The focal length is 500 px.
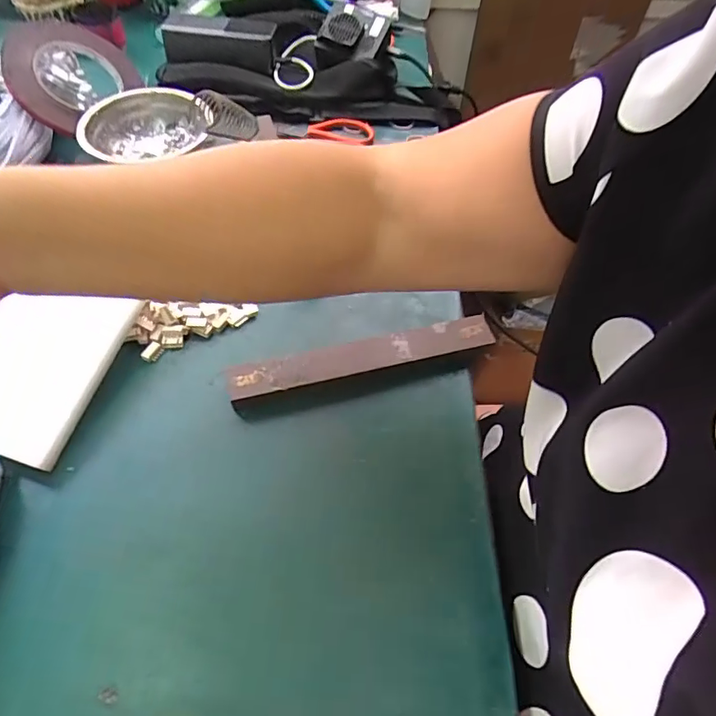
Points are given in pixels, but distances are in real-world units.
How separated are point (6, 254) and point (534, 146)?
0.818 feet

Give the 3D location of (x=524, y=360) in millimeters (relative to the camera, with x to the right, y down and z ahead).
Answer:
(129, 2, 386)

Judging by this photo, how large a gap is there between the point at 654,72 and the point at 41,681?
1.338 feet

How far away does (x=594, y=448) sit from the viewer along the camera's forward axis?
0.229 meters

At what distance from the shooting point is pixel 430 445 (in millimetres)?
364

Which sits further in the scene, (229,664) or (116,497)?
(116,497)

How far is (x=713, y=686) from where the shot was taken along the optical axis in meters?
0.178

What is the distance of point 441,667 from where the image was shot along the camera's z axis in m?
0.283

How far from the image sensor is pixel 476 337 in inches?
15.66

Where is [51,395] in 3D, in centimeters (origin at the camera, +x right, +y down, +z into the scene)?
(-21.6, 2.6, 35.2)

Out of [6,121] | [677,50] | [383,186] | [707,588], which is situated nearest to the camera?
[677,50]

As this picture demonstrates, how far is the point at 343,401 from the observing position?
377 millimetres

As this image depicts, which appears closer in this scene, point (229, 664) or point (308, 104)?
point (229, 664)

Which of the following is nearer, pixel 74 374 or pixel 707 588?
pixel 707 588

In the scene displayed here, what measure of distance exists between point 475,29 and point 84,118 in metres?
0.509

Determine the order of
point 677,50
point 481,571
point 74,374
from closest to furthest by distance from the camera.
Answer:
1. point 677,50
2. point 481,571
3. point 74,374

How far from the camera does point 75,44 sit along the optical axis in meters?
0.522

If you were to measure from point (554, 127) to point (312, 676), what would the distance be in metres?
0.303

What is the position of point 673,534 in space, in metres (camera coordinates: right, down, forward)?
(0.138, 0.077, 0.218)

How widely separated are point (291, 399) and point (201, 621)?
152 millimetres

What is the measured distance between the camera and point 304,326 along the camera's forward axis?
409 mm

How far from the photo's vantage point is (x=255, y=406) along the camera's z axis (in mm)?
368

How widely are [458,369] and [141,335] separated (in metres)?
0.253
